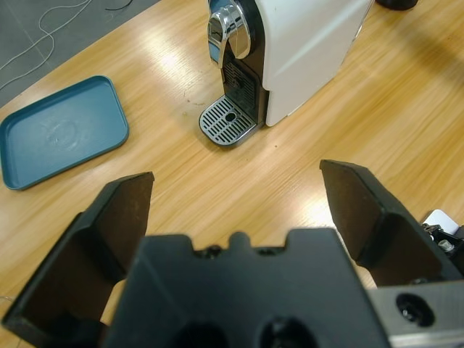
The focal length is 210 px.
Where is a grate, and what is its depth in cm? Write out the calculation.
Pixel: (225, 123)
Endpoints: (211, 139), (239, 108)
Apparent span = √((239 - 211)² + (139 - 108)²) = 42 px
Real span ≈ 7.2 cm
Depth = focal length × real span / apparent span = 210 × 7.2 / 42 = 36.0 cm
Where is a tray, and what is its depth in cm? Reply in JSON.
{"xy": [77, 123], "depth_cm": 40.4}
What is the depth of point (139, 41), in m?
0.46
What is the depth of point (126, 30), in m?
0.47
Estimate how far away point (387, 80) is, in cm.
40.1
